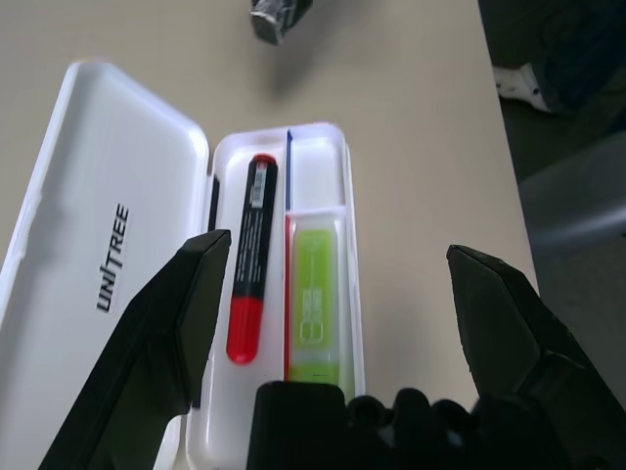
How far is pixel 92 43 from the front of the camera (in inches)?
13.42

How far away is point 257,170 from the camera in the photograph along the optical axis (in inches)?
9.10

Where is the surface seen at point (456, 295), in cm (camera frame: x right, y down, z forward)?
(4.3, 1.7, 11.5)

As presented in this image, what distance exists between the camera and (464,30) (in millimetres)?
269

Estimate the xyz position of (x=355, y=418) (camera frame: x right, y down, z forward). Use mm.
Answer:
(7, 29, 62)

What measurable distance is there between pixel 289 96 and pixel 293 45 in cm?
5.1

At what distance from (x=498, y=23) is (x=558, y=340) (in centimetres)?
163.6

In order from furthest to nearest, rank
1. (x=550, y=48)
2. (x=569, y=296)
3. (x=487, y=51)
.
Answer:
(x=550, y=48) > (x=569, y=296) > (x=487, y=51)

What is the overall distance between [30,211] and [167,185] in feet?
0.240

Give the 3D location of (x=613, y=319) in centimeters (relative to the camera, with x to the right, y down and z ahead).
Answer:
(71.6, 19.5, 90.4)

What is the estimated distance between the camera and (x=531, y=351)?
78 mm

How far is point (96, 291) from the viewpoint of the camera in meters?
0.171

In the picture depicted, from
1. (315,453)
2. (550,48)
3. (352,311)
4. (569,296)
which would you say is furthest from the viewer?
(550,48)

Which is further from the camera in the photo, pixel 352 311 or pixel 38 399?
pixel 352 311

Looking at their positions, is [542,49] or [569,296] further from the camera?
[542,49]

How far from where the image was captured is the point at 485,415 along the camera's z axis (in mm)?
61

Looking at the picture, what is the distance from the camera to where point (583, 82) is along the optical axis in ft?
3.469

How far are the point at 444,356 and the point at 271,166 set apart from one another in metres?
0.143

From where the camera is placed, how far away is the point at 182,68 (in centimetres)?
30.7

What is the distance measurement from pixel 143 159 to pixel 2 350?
0.360ft

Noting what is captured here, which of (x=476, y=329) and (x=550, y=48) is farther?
(x=550, y=48)

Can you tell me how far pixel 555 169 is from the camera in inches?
15.58

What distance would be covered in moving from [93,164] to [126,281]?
2.27 inches
